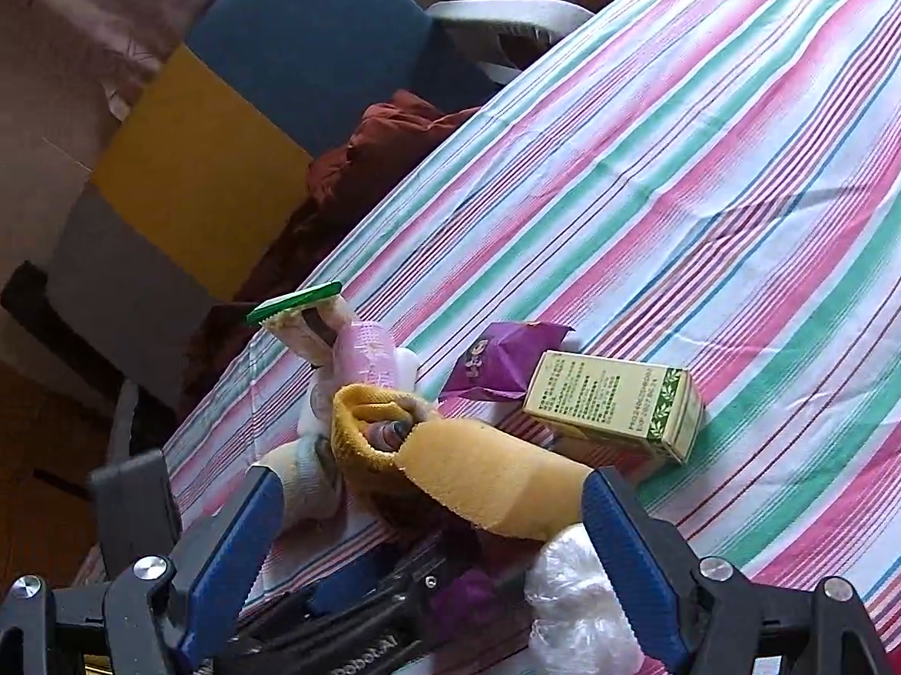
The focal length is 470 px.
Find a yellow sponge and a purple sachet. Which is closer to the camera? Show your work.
Yellow sponge: pixel (508, 485), depth ≈ 16.0 cm
Purple sachet: pixel (495, 368), depth ≈ 21.9 cm
Comparison: 16.0 < 21.9
Closer: yellow sponge
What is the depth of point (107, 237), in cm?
88.2
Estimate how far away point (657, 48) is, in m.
0.301
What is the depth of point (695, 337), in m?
0.192
